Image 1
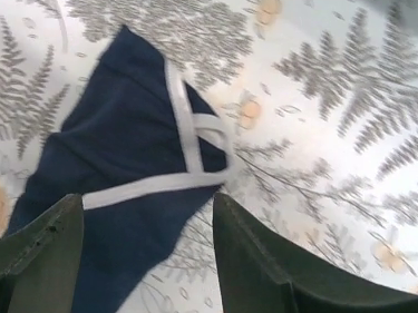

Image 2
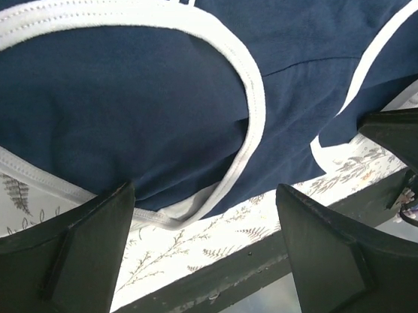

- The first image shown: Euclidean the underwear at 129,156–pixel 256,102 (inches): 3.1
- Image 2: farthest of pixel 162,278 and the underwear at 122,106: pixel 162,278
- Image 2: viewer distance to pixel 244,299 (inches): 13.9
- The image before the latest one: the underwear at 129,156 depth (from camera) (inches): 10.0
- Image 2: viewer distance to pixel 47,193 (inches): 5.0
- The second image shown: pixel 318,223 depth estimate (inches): 3.7
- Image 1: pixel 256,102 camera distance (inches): 10.1
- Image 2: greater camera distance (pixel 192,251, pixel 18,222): pixel 192,251
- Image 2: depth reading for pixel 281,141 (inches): 6.9
